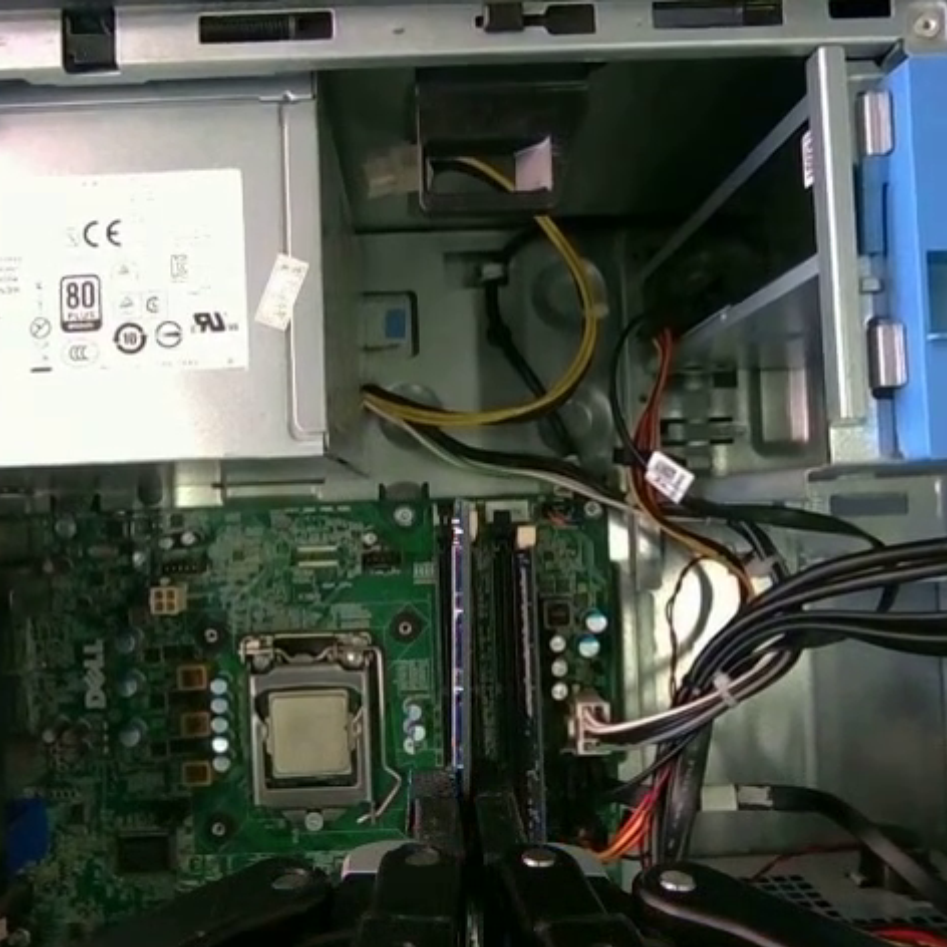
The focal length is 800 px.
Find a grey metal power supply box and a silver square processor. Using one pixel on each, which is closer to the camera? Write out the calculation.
Grey metal power supply box: at (47, 275), depth ≈ 16.8 cm
Silver square processor: at (309, 741), depth ≈ 30.0 cm
Depths: 16.8 < 30.0
Answer: grey metal power supply box
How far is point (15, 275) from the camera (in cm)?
16.8
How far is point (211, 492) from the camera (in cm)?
31.1
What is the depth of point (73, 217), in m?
0.17
